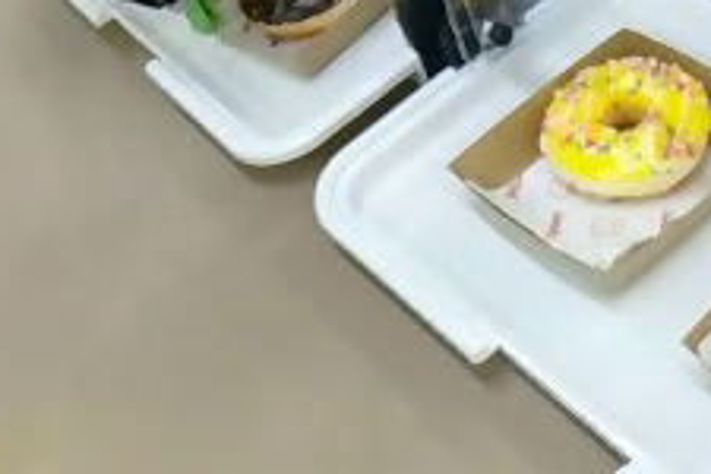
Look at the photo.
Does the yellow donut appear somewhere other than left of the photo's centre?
yes
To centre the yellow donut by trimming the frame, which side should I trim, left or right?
left
